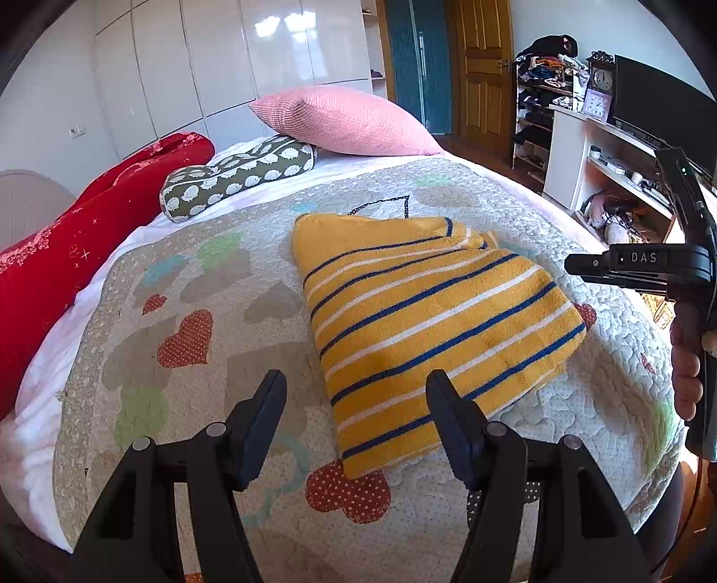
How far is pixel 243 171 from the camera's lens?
1.881 feet

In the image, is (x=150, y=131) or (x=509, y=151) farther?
(x=509, y=151)

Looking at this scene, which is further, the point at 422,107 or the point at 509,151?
the point at 422,107

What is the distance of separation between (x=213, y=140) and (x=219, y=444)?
90.77 inches

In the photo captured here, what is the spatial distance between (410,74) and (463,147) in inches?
40.68

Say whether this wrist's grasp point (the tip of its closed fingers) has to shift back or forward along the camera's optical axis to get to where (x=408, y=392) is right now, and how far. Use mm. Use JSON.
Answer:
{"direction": "forward", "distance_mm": 42}

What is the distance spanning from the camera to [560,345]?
0.161 metres

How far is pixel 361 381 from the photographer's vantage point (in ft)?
0.605

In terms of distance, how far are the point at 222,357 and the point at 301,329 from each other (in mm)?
94

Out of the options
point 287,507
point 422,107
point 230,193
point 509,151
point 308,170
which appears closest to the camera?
point 287,507

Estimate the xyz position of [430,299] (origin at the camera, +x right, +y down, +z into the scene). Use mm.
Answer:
(56, -1, 202)

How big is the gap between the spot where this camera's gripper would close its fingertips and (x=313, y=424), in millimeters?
107

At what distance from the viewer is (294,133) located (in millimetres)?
548

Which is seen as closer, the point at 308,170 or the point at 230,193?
the point at 230,193

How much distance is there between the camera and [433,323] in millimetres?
192

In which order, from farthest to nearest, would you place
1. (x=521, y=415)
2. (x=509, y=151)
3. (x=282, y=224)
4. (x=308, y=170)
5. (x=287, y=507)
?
(x=509, y=151)
(x=308, y=170)
(x=282, y=224)
(x=521, y=415)
(x=287, y=507)

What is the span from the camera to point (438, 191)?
1.459 feet

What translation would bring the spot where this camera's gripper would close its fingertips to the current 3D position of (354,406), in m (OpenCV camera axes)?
(-0.001, 0.037, 0.048)

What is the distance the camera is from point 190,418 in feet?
0.719

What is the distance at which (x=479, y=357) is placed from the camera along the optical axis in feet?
0.569

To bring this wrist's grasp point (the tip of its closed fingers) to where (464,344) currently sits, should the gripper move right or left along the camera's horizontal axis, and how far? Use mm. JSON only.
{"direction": "right", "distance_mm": 76}

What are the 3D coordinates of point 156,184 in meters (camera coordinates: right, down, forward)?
(-0.623, -0.366, 0.636)

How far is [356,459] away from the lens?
0.527 feet

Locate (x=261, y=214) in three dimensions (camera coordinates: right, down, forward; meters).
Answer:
(-0.178, -0.165, 0.483)

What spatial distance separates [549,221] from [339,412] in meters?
0.447

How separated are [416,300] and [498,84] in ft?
8.910

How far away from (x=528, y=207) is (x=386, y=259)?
0.350m
